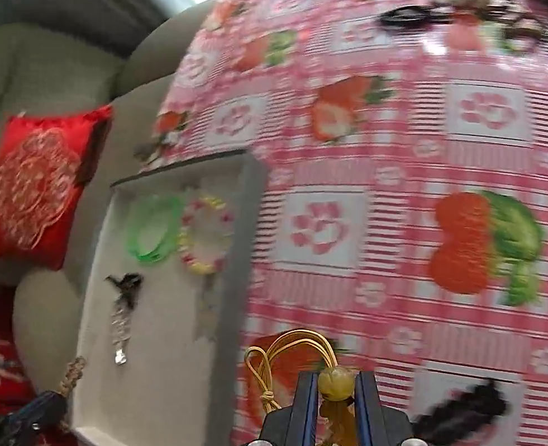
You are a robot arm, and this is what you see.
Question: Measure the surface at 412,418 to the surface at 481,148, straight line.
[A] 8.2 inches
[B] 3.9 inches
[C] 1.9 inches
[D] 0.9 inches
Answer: A

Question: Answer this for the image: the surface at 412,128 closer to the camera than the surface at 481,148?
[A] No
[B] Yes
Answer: A

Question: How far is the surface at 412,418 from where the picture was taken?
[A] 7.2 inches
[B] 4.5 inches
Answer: A

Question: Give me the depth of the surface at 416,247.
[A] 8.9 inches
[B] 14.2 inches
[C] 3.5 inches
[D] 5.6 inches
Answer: A

